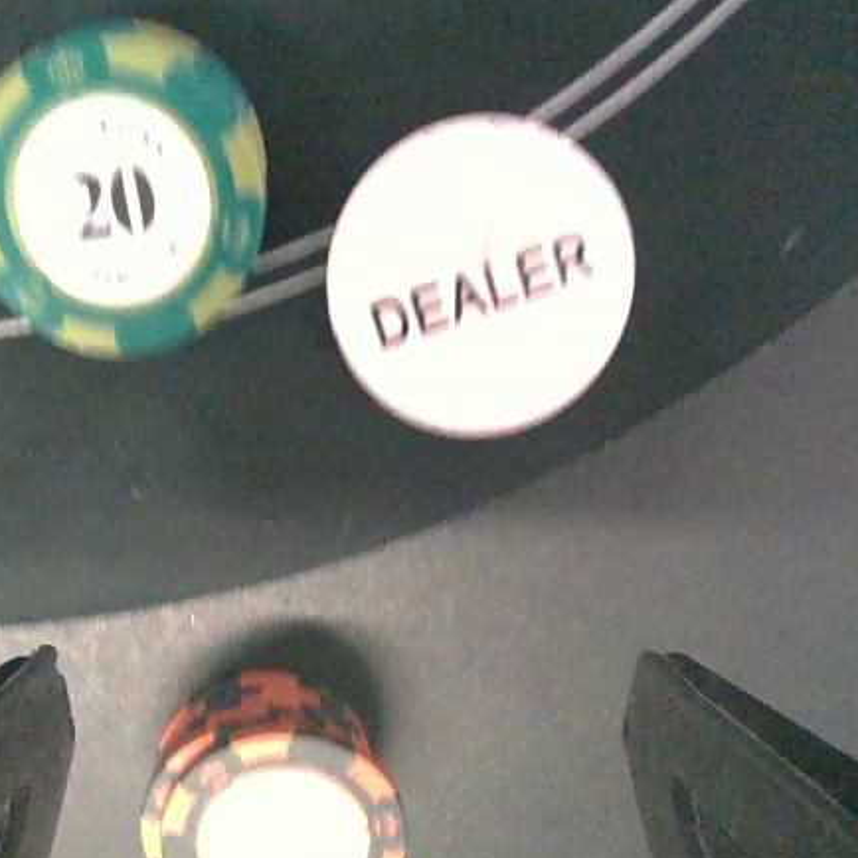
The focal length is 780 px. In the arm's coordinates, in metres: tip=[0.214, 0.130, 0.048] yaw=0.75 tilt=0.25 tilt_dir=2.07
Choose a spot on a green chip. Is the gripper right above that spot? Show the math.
Green chip: pixel (113, 169)
Going straight down, the gripper lands at: (334, 574)
Offset right in the image ≈ -0.028 m
Offset up in the image ≈ 0.065 m
Image right, in the arm's axes = (cos(yaw), sin(yaw)) = (cos(0.75), sin(0.75)) = (0.732, 0.682)
Image up, in the arm's axes = (-sin(yaw), cos(yaw)) = (-0.682, 0.732)
Move = offset right × image right + offset up × image up = -0.028 × (0.732, 0.682) + 0.065 × (-0.682, 0.732) = (-0.065, 0.028) m
Target = tip + move = (0.214, 0.130) + (-0.065, 0.028) = (0.149, 0.158) m
Length of the move = √((-0.065)² + 0.028²) = 0.071 m
Lined up (within 0.02 m)? 0.071 ≥ 0.02, so no
